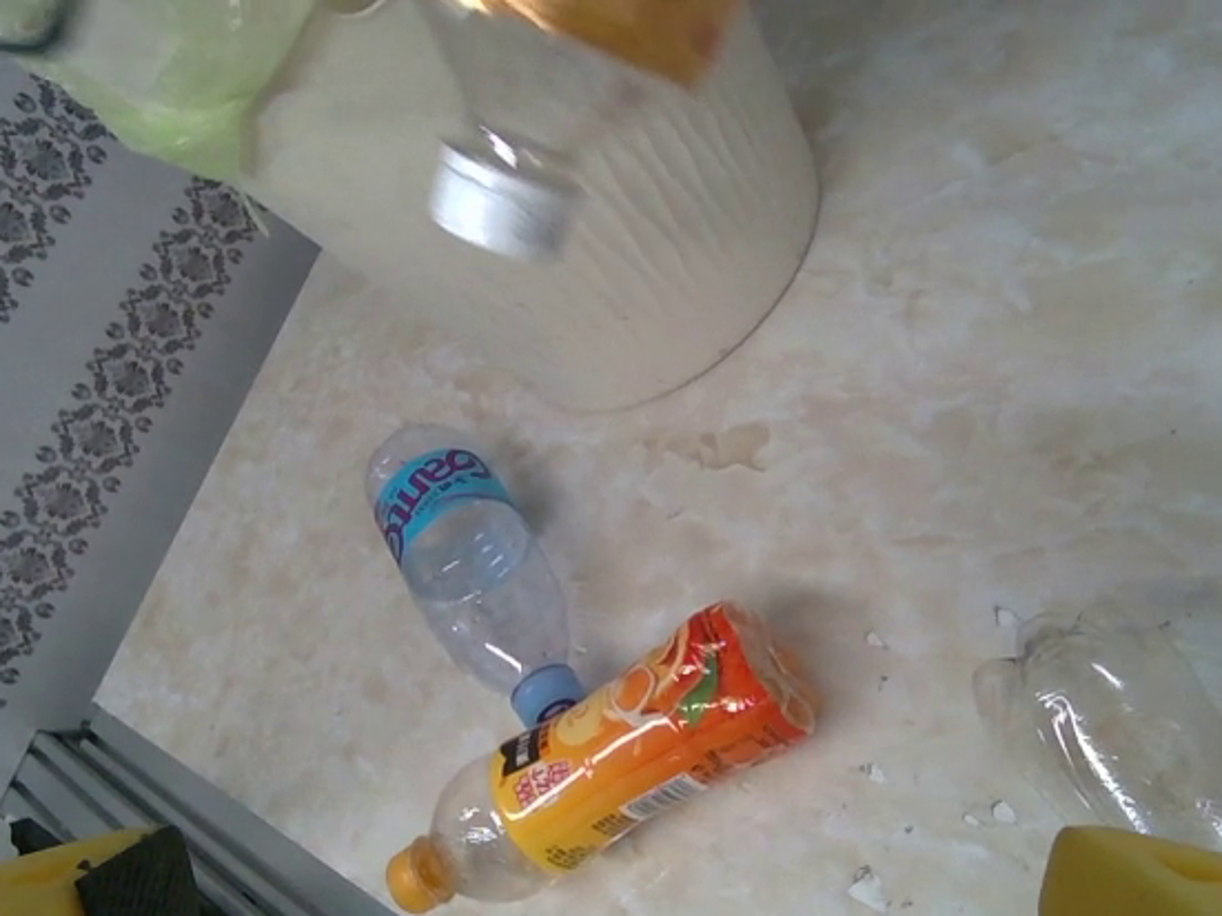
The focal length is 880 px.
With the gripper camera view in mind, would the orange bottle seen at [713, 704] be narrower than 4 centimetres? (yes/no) no
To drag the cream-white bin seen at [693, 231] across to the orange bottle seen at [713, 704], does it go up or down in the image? down
